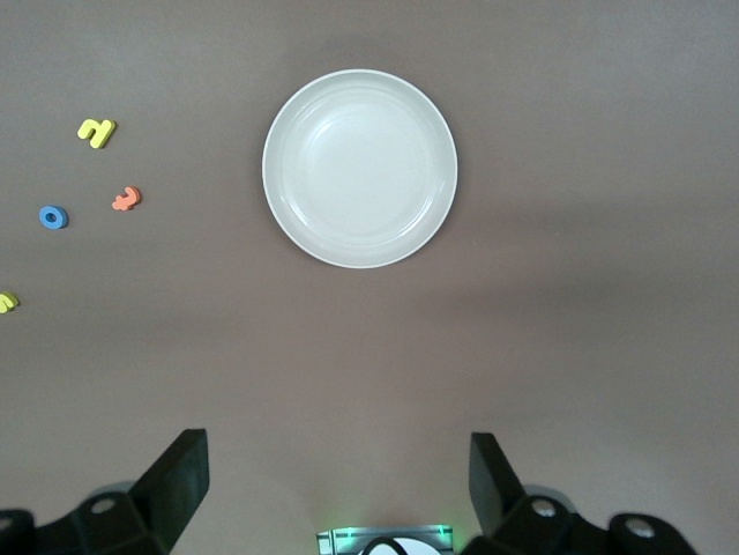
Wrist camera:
Of the two, the point at (614, 417) and the point at (348, 239), the one nearest the camera is the point at (348, 239).
The distance between the lens and the point at (206, 298) is 52.1 cm.
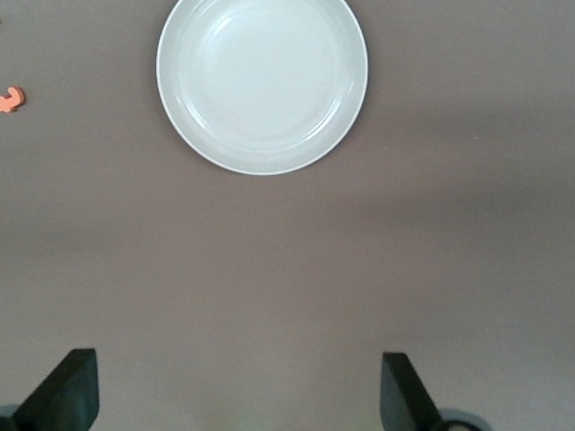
The distance between the lens and the point at (458, 36) is 45.9 cm.
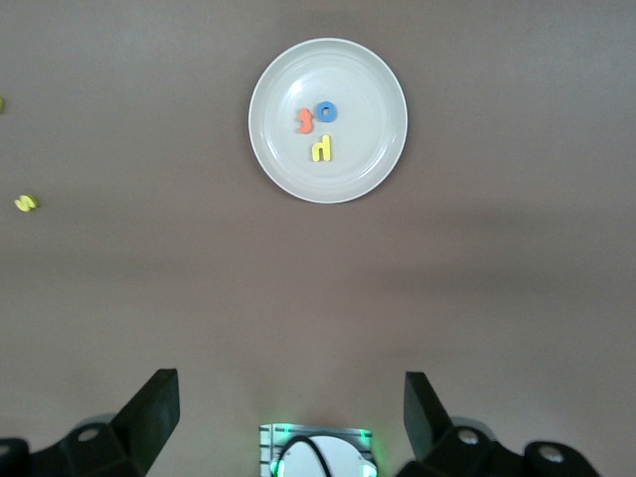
The distance between the lens and the point at (513, 423) is 64.4 cm.
